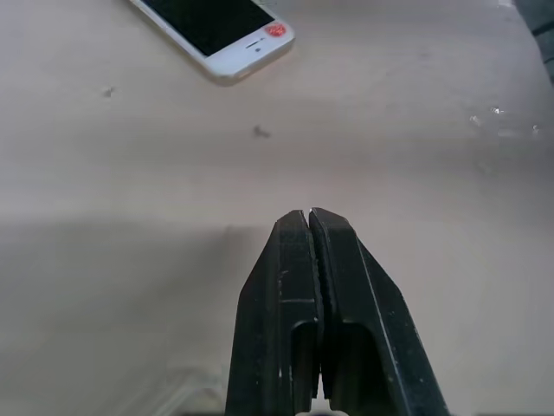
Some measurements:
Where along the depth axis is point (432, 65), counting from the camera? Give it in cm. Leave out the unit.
18.9
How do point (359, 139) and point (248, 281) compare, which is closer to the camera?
point (248, 281)
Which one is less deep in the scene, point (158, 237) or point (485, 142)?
point (158, 237)
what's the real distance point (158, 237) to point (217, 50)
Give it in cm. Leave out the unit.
9.7
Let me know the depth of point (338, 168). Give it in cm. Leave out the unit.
15.0
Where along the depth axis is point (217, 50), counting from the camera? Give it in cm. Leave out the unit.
16.4
